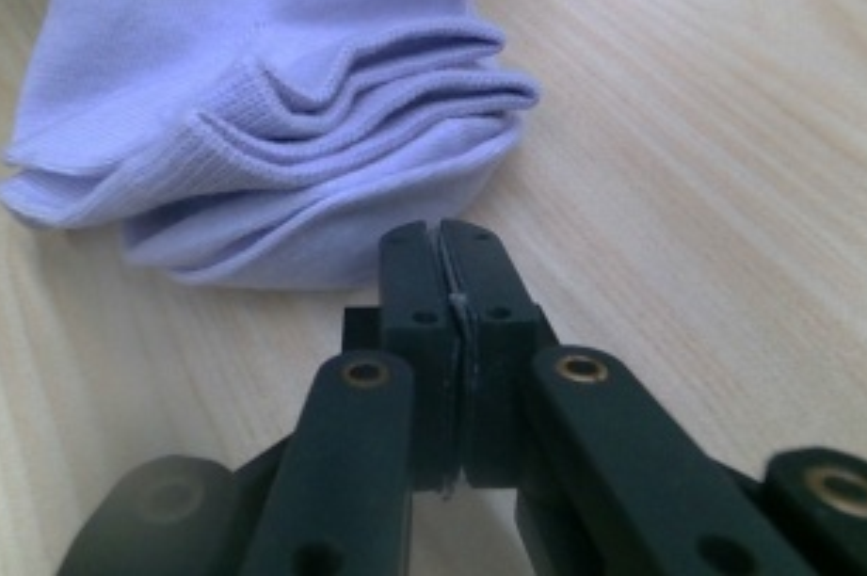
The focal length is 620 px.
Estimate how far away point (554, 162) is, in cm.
13.0
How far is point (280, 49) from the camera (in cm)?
9.5
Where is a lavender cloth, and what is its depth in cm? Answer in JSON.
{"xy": [269, 103], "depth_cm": 8.7}
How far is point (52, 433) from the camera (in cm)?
10.6
